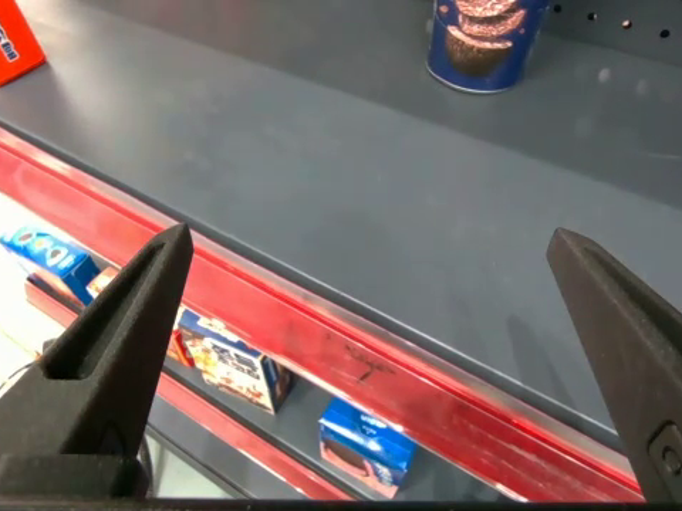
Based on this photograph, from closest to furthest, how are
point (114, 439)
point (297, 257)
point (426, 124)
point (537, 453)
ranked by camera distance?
point (114, 439) < point (537, 453) < point (297, 257) < point (426, 124)

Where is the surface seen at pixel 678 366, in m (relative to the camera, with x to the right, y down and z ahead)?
(0.058, 0.019, 0.079)

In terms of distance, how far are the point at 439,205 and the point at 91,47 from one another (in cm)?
26.3

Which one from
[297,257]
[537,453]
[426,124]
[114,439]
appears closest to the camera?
[114,439]

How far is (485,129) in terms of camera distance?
0.851 feet

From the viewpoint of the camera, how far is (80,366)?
8.0cm

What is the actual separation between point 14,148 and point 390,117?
0.215 m

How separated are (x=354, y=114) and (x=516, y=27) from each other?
0.322 feet

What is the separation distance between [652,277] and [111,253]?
0.267 metres

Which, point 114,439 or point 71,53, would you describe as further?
point 71,53

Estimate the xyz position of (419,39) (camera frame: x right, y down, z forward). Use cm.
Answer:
(5.3, -14.7, 31.4)

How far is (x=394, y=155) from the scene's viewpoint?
250mm

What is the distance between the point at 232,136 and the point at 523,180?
15.9cm

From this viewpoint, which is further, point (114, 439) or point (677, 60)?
point (677, 60)

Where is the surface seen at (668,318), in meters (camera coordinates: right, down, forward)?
(0.063, 0.012, 0.088)

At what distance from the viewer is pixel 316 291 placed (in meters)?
0.205

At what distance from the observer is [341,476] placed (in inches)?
17.48

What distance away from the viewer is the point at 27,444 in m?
0.064

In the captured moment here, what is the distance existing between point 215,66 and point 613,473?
30.2 cm

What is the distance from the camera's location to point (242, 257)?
215mm

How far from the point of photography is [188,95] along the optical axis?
28.3cm

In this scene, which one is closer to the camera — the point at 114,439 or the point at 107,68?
the point at 114,439

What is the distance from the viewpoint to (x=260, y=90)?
28.6 cm
